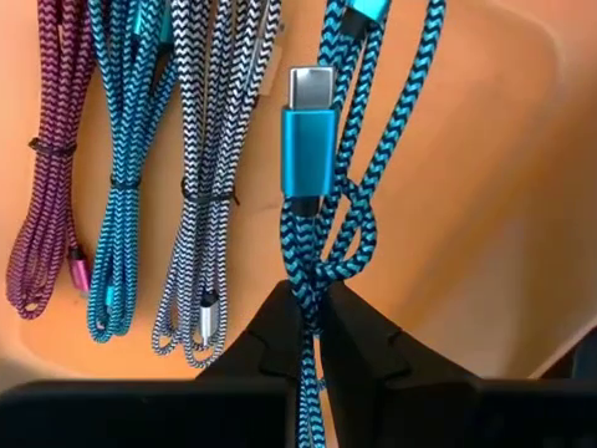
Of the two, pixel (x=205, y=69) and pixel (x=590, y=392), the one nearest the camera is pixel (x=590, y=392).
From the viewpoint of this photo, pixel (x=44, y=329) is 0.194 meters away.
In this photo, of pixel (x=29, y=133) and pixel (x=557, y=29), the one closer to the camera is pixel (x=557, y=29).
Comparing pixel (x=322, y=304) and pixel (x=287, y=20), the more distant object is pixel (x=287, y=20).
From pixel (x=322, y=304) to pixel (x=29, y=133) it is 0.149 meters.
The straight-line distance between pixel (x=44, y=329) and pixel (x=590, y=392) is 0.225 meters.
